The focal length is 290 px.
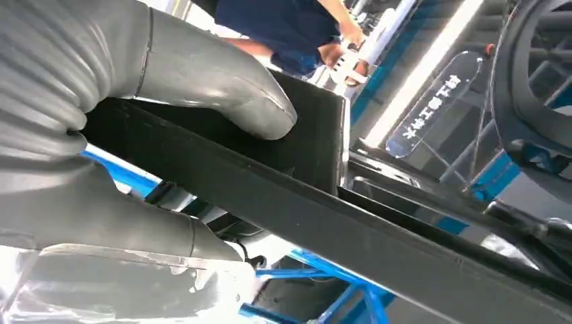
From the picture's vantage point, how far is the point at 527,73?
264 mm

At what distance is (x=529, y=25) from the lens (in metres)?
0.235

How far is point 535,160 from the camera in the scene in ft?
0.939

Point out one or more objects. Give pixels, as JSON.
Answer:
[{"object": "person", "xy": [283, 28]}]
